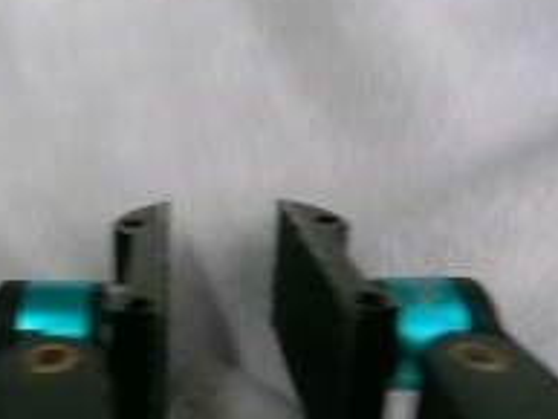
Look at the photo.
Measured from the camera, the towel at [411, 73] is 14.8 cm away.
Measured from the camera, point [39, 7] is 15.4 cm away.
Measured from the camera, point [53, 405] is 6.0 cm away.
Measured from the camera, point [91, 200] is 14.1 cm away.
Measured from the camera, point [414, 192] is 14.5 cm away.
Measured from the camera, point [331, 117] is 14.2 cm away.
